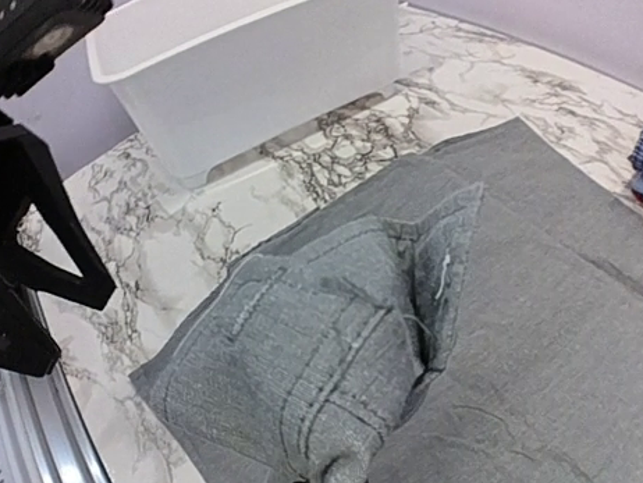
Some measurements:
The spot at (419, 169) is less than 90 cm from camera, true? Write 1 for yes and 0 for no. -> 1
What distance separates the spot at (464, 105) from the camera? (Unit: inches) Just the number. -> 21
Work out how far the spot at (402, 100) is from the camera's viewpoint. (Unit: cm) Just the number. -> 56
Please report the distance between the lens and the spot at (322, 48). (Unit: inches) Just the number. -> 18
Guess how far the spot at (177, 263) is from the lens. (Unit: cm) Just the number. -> 45
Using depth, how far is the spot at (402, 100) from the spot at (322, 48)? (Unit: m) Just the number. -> 0.14
